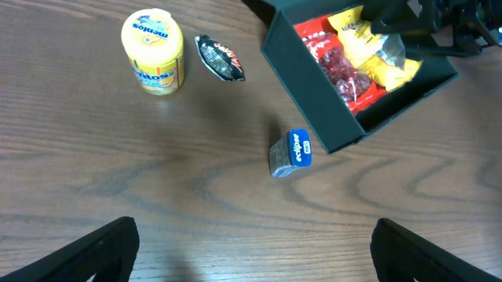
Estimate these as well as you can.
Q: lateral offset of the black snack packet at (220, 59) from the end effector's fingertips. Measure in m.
Something like 0.042 m left.

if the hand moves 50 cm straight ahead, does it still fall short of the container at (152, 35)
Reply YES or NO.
NO

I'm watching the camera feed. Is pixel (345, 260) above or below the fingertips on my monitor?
In the shot, pixel (345, 260) is below the fingertips.

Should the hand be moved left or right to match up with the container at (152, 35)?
Confirmed: left.

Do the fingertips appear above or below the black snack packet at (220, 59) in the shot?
The fingertips appear below the black snack packet at (220, 59) in the shot.

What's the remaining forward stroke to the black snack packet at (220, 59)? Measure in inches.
That'd be 10.9 in.

